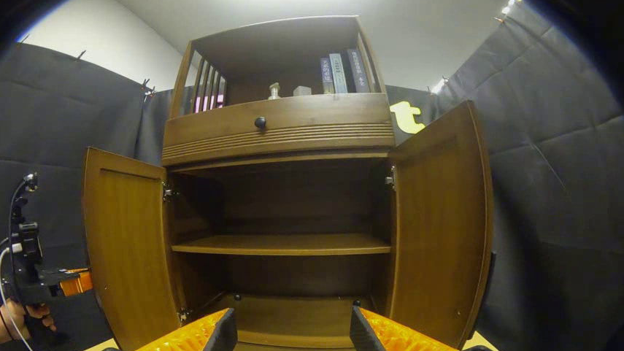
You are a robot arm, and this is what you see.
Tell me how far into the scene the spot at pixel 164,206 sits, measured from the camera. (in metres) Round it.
0.49 m

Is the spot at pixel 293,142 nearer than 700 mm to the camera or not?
yes

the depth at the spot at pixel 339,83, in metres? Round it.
0.66 m

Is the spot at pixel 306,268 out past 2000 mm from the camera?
no

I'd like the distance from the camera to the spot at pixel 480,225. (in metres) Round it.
0.18 m

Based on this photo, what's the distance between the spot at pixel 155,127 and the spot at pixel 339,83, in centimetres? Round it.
105 cm

